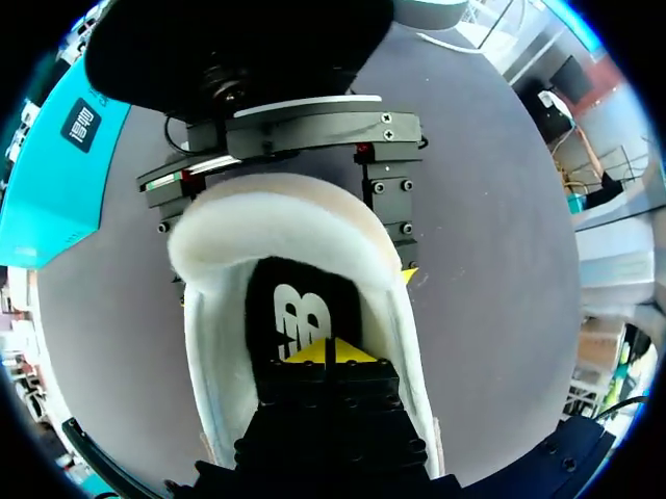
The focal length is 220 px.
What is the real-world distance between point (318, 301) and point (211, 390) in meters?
0.065

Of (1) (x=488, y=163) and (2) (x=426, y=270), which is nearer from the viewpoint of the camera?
(2) (x=426, y=270)

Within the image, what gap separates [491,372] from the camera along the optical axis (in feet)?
0.491

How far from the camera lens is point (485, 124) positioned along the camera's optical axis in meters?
0.185

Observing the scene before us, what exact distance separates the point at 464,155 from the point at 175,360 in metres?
0.321

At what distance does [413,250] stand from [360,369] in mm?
58

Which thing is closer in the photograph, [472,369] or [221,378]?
[221,378]

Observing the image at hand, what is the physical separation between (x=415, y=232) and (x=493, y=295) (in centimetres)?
10.0

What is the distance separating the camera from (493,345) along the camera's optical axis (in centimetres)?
15.3

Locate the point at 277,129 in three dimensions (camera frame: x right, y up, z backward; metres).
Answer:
(-0.019, 0.045, -0.068)

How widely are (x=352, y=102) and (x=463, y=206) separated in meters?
0.147

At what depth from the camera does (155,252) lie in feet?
0.457

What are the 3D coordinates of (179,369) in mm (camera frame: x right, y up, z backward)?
(-123, -94, -129)

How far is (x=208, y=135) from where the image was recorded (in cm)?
7.6

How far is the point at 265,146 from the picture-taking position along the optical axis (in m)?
0.070

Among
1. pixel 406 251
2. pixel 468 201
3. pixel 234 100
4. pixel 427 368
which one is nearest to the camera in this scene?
pixel 234 100

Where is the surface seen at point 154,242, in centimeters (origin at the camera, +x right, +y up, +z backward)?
(-14.7, 1.0, -14.0)

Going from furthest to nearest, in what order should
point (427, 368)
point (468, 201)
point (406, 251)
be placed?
1. point (468, 201)
2. point (427, 368)
3. point (406, 251)

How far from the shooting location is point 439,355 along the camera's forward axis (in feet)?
0.486

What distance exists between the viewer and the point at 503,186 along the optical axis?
17.5 centimetres

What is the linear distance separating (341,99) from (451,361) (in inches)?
7.60

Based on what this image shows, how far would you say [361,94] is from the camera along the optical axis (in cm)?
17.6

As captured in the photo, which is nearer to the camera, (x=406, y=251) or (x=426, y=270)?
(x=406, y=251)
